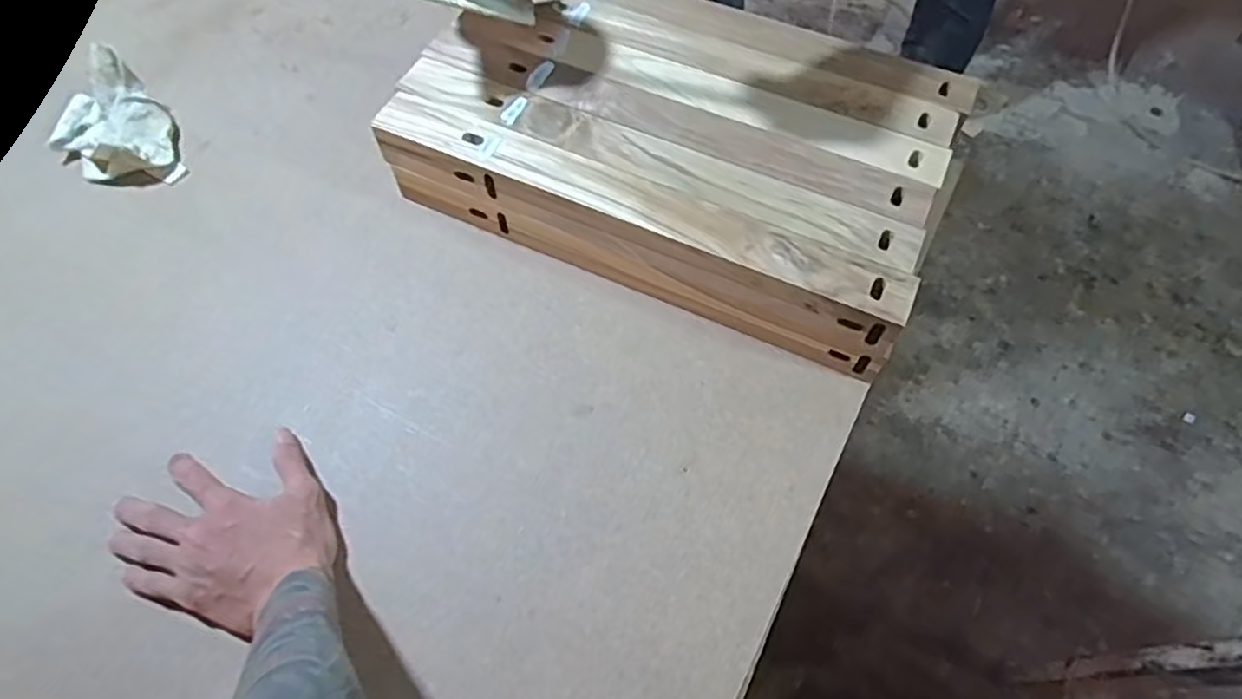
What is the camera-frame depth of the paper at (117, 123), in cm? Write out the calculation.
Opposite edges: (89, 64), (188, 171)
Actual span across the view ≈ 13.7 cm
Span in the image = √((188 - 89)² + (171 - 64)²) = 146 px
Focal length ≈ 680 px
Distance = focal length · actual span / span in the image = 680 · 13.7 / 146 = 63.8 cm
